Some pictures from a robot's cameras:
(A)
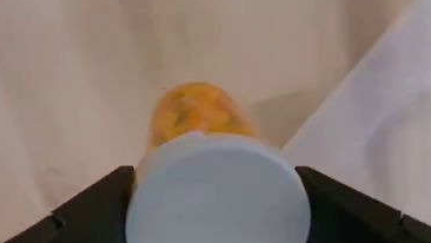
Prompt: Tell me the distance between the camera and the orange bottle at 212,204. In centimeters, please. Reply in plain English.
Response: Roughly 9.6 cm.

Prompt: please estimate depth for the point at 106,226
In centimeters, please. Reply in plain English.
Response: I'd estimate 7.6 cm.

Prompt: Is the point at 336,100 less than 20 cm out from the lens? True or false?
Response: False.

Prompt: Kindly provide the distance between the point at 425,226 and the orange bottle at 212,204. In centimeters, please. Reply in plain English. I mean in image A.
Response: Approximately 4.5 cm.

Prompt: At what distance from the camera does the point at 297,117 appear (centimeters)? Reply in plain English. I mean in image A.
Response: Somewhere near 25.8 cm.

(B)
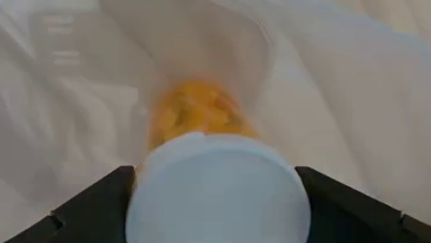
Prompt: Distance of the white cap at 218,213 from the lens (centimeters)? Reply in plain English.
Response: It's 9.2 cm away.

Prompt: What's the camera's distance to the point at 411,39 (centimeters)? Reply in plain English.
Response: 17.6 cm from the camera.

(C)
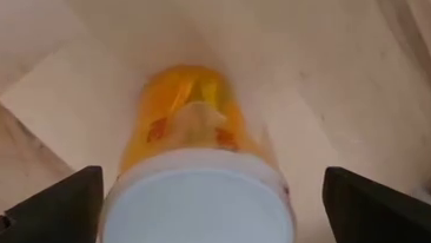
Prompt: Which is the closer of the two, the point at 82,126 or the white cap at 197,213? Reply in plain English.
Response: That would be the white cap at 197,213.

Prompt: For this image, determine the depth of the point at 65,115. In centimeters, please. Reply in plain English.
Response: 14.8 cm or so.

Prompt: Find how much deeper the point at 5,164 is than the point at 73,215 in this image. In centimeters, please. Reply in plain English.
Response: 7.5 cm.

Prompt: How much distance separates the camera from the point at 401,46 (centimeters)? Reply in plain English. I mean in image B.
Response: That's 17.6 cm.

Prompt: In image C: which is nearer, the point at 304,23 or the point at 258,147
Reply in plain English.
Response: The point at 304,23 is closer to the camera.

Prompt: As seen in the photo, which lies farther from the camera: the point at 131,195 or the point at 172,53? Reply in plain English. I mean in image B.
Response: The point at 172,53.

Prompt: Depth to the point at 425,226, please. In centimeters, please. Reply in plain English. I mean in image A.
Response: The camera is 7.3 cm from the point at 425,226.

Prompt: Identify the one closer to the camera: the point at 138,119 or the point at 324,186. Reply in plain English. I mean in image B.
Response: The point at 324,186 is closer to the camera.

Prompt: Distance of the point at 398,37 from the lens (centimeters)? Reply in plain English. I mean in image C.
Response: Close to 14.4 cm.

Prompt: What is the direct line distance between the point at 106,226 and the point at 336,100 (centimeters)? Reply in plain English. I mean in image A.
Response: approx 21.2 cm

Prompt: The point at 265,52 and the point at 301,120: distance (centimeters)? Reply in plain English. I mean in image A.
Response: Close to 5.4 cm.

